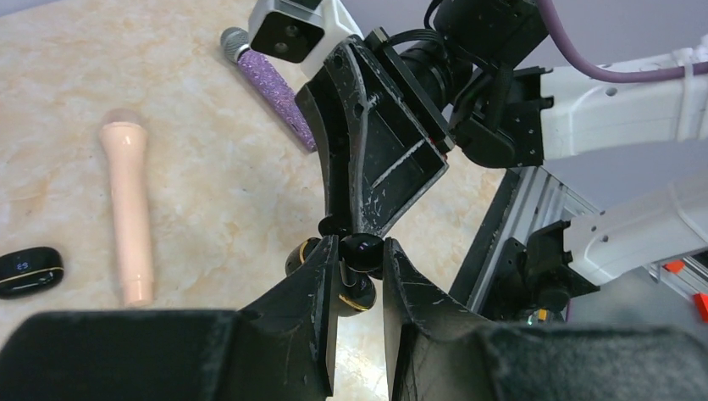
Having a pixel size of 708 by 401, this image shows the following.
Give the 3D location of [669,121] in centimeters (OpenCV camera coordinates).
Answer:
(22.5, -5.6, 25.5)

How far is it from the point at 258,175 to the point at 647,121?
1.379 feet

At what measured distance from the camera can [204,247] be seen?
1.406 ft

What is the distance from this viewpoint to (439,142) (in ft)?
0.76

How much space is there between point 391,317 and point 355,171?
11.0 centimetres

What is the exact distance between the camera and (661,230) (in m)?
0.34

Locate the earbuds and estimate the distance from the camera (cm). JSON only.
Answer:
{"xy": [363, 249], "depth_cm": 13.9}

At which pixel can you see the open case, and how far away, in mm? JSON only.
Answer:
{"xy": [356, 295], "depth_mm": 189}

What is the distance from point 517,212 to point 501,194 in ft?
0.14

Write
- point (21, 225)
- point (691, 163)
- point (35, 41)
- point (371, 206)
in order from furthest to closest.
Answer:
1. point (691, 163)
2. point (35, 41)
3. point (21, 225)
4. point (371, 206)

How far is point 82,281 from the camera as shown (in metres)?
0.37

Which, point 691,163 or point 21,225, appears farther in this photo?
point 691,163

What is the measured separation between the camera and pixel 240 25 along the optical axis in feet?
2.11

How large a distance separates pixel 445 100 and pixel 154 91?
16.96 inches

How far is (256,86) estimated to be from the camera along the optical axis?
0.56 m

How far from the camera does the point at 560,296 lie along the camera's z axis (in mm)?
419

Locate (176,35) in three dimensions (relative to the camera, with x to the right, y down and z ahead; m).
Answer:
(-0.281, -0.262, 0.580)

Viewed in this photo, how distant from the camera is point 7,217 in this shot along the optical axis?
0.38 m

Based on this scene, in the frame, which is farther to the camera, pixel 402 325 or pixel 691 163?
pixel 691 163
